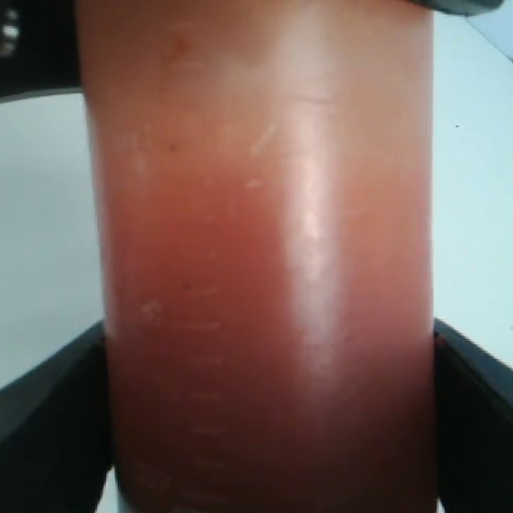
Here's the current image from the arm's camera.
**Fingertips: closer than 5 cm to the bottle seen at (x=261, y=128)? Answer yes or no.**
No

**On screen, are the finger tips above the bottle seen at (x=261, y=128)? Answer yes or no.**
No

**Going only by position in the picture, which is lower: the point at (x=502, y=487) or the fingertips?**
The point at (x=502, y=487)

